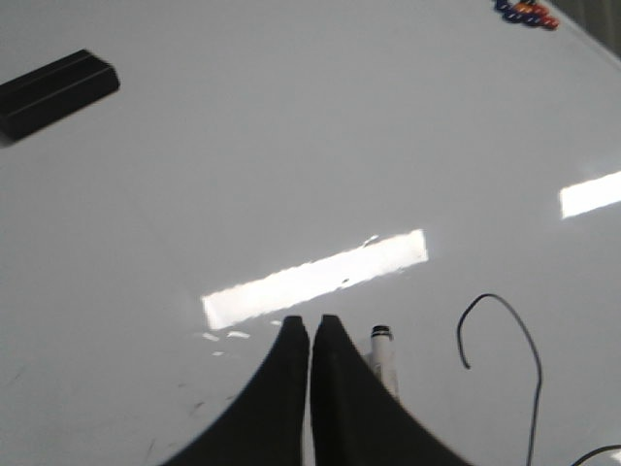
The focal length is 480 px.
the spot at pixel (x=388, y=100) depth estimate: 21.6 in
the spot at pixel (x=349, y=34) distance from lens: 25.0 in
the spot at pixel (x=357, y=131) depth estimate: 20.0 in
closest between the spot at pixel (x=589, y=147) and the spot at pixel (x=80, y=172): The spot at pixel (x=80, y=172)
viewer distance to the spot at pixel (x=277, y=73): 22.2 in
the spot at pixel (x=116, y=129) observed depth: 18.8 in
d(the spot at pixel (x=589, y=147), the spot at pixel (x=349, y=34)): 12.6 in
